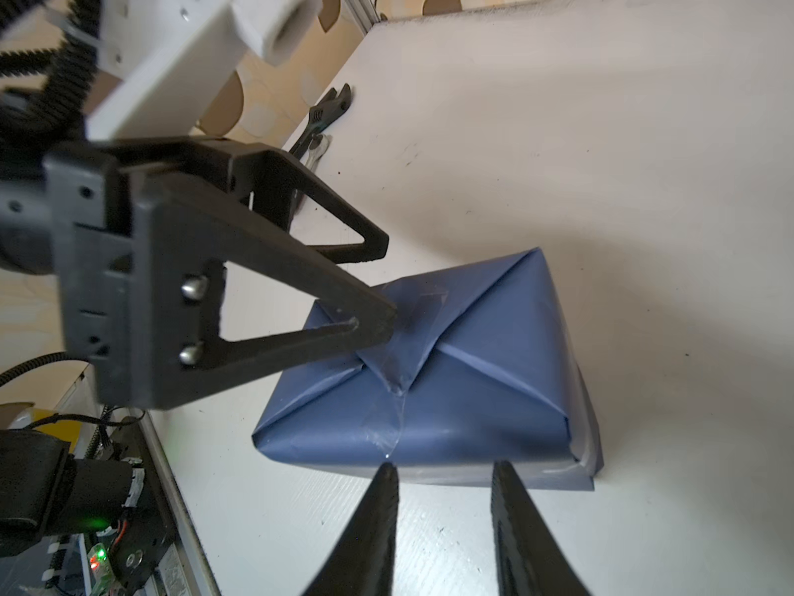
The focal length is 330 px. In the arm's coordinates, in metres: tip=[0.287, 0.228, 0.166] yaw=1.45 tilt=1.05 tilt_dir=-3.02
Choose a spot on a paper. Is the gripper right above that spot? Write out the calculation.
Paper: pixel (473, 407)
Where the gripper would land: (535, 490)
Offset right in the picture ~ 0.005 m, ignoring height (the point only appears left of the landing spot because of the viewpoint)
Offset up in the picture ~ 0.022 m
Picture right, in the arm's axes = (cos(yaw), sin(yaw)) = (cos(1.45), sin(1.45)) = (0.121, 0.993)
Picture up, in the arm's axes = (-sin(yaw), cos(yaw)) = (-0.993, 0.121)
Move = offset right * picture right + offset up * picture up = 0.005 * (0.121, 0.993) + 0.022 * (-0.993, 0.121) = (-0.021, 0.008) m
New position = tip + move = (0.287, 0.228) + (-0.021, 0.008) = (0.266, 0.236) m
Distance to move = sqrt((-0.021)**2 + 0.008**2) = 0.022 m
Lined up (within 0.02 m)? 0.022 >= 0.02, so no
